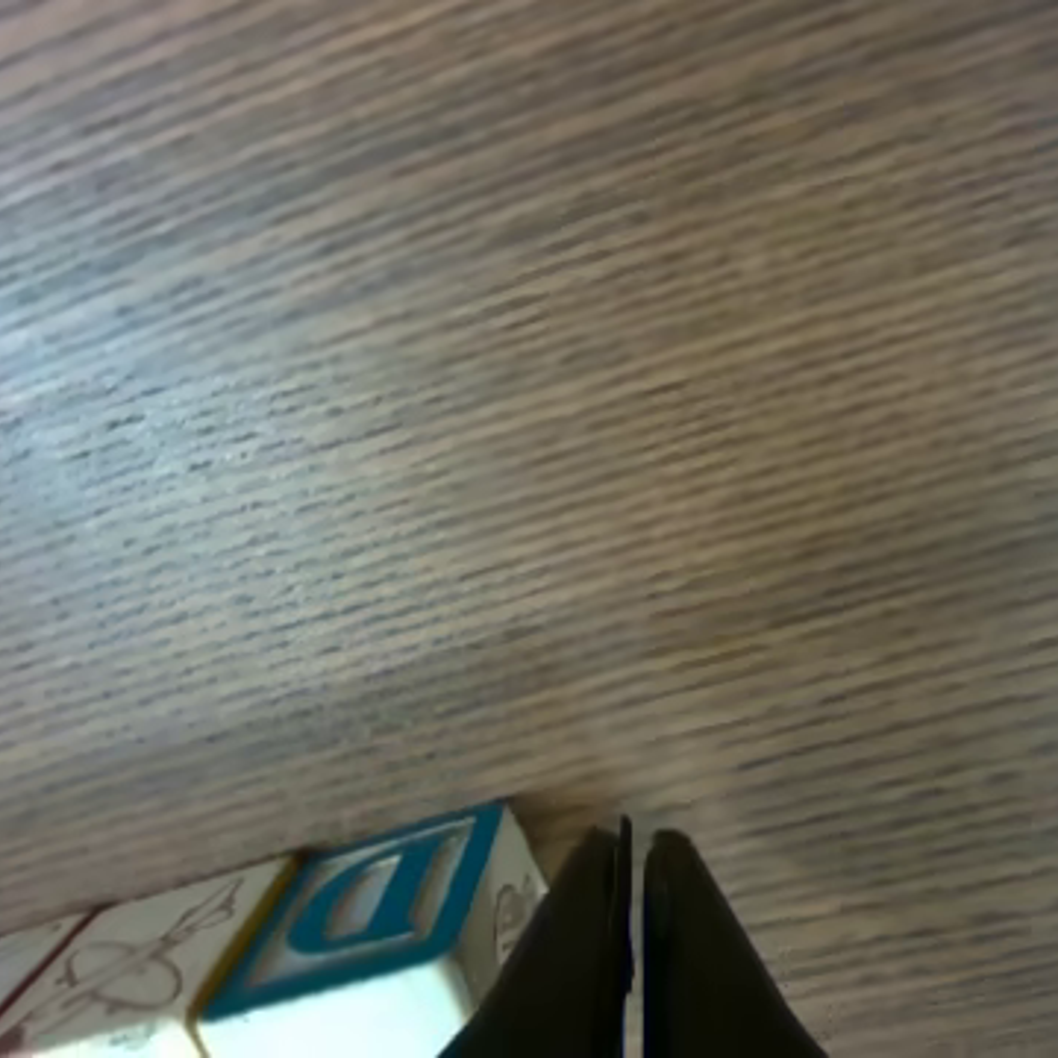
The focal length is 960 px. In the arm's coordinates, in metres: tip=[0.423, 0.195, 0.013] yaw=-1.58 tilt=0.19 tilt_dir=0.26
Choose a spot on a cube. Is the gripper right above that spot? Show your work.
Cube: at (360, 980)
Where the gripper would land: (644, 761)
Offset right in the picture ≈ -0.027 m
Offset up in the picture ≈ -0.011 m
Picture right, in the arm's axes = (cos(yaw), sin(yaw)) = (cos(-1.58), sin(-1.58)) = (-0.009, -1.000)
Picture up, in the arm's axes = (-sin(yaw), cos(yaw)) = (1.000, -0.009)
Move = offset right × picture right + offset up × picture up = -0.027 × (-0.009, -1.000) + (-0.011) × (1.000, -0.009) = (-0.011, 0.027) m
New position = tip + move = (0.423, 0.195) + (-0.011, 0.027) = (0.412, 0.222) m
Length of the move = √((-0.011)² + 0.027²) = 0.029 m
Lined up (within 0.02 m)? 0.029 ≥ 0.02, so no
